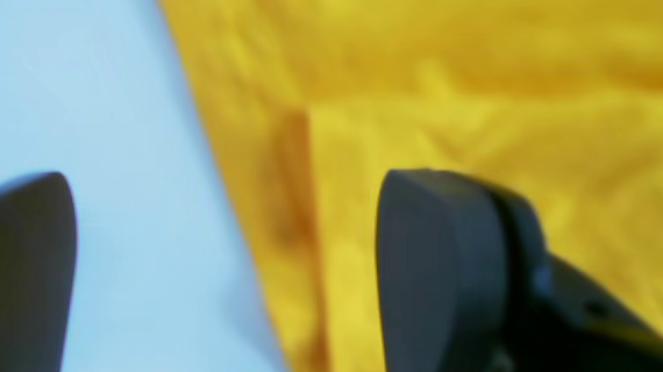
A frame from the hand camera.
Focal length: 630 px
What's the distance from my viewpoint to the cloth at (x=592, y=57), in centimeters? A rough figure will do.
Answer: 20 cm
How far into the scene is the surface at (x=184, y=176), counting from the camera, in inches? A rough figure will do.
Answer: 9 in
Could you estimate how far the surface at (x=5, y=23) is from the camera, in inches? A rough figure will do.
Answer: 9 in
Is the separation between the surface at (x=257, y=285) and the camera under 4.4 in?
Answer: no
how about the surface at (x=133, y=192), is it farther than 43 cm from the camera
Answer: no
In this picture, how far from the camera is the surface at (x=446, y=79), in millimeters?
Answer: 204 mm
